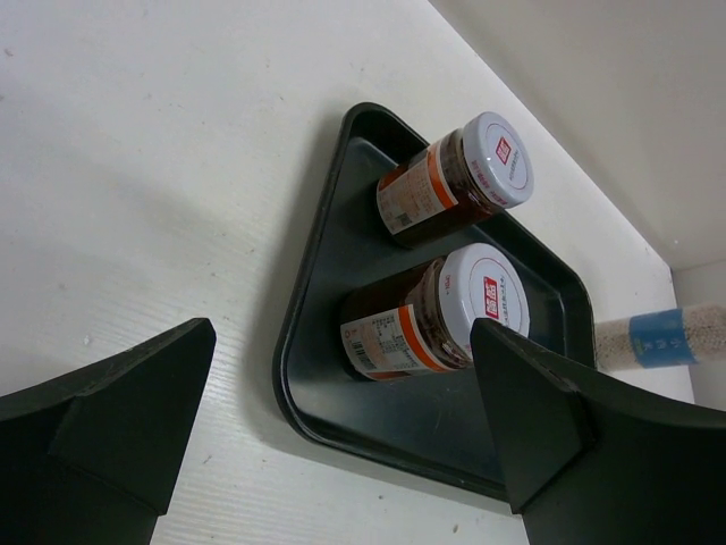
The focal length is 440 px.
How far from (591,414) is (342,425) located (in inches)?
7.77

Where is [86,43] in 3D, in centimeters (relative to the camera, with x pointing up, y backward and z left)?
(11.8, -22.0, 13.5)

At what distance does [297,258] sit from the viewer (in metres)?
0.269

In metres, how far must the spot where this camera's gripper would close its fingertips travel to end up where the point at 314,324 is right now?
0.116

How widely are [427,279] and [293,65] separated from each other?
19.3cm

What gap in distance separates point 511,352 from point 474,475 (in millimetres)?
244

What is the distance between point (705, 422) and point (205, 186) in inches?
9.25

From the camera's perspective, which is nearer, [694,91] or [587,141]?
[694,91]

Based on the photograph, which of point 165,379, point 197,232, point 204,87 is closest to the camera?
point 165,379

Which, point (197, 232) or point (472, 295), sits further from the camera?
point (197, 232)

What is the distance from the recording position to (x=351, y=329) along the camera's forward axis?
0.258m

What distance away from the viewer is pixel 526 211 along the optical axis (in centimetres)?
48.5

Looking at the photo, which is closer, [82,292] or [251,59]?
[82,292]

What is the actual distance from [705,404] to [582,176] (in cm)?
43.9

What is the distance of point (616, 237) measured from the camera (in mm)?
654

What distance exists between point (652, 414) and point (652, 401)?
0.51 inches

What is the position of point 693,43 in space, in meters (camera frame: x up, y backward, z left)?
(0.257, -0.480, -0.371)

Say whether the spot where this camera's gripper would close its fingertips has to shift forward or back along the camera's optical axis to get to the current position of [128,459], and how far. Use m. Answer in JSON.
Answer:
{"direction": "back", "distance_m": 0.053}

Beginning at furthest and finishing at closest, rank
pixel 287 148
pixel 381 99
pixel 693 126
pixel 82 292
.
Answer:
pixel 693 126 → pixel 381 99 → pixel 287 148 → pixel 82 292

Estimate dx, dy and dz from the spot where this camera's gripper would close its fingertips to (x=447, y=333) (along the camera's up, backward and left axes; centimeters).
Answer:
(-0.9, -5.8, -4.8)

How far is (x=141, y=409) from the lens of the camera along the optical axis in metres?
0.102

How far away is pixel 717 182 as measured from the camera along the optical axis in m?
0.635

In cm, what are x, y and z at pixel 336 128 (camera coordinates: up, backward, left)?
(10.9, -32.2, 1.3)

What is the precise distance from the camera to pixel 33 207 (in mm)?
187

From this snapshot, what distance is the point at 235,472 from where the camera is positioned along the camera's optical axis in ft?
0.692

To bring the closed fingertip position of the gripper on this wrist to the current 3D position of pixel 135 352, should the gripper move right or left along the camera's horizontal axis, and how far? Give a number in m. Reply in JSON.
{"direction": "left", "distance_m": 0.049}

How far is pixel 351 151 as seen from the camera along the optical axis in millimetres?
325
